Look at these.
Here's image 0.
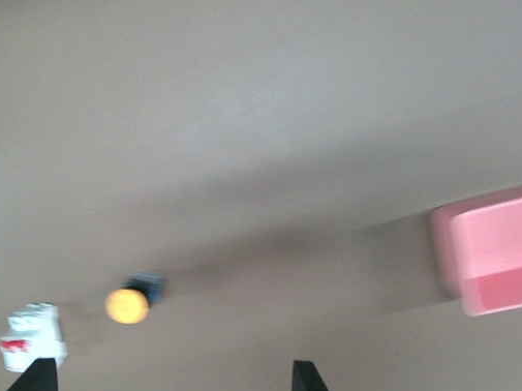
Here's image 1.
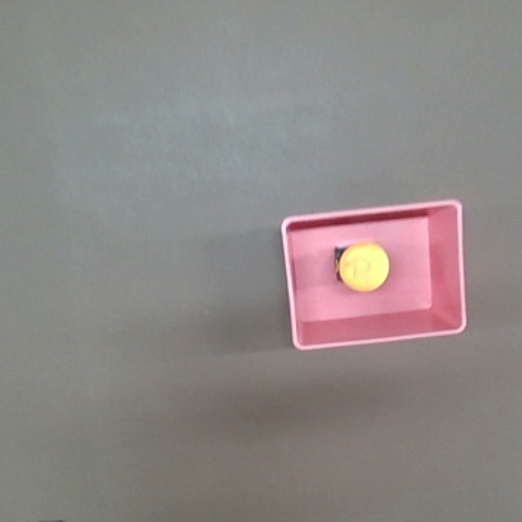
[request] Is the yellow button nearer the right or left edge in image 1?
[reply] right
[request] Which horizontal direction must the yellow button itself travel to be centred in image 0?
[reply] right
